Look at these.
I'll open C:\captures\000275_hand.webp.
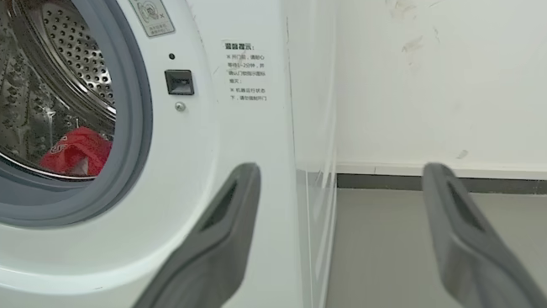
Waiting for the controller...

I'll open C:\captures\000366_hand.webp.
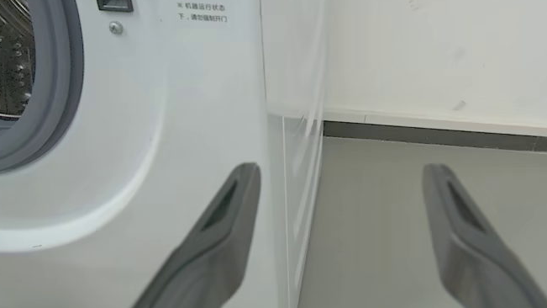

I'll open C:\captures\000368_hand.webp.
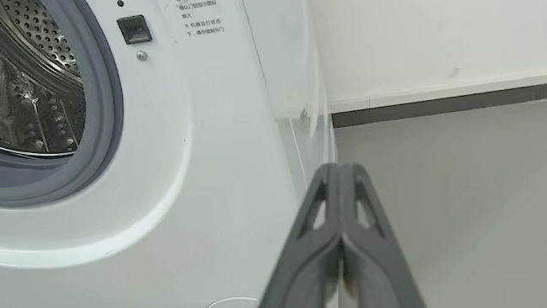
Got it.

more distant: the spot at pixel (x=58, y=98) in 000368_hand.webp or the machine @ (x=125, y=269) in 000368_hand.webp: spot at pixel (x=58, y=98) in 000368_hand.webp
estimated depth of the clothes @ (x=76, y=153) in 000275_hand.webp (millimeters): 643
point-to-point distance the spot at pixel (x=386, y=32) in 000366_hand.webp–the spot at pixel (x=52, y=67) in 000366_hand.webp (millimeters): 666
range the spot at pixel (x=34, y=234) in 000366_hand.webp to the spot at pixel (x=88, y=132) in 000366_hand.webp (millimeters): 149
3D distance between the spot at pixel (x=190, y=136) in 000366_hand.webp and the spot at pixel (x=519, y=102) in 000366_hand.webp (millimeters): 806
